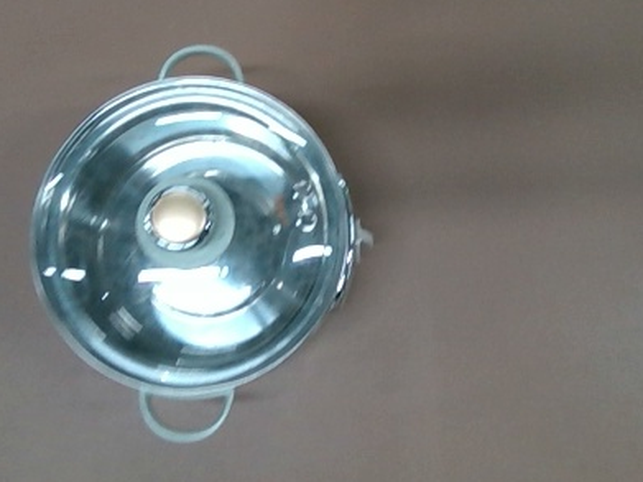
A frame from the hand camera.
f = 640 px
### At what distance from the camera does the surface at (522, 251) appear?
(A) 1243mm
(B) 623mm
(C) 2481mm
B

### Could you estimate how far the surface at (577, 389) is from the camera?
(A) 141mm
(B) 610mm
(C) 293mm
B

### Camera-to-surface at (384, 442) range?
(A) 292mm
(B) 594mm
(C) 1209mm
B

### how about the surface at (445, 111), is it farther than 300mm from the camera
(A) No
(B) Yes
B

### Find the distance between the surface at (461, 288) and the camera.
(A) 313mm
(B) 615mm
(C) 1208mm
B

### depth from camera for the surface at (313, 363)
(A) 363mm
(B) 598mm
B

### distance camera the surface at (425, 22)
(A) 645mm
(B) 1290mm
A

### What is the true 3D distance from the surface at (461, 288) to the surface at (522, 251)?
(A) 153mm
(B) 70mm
B

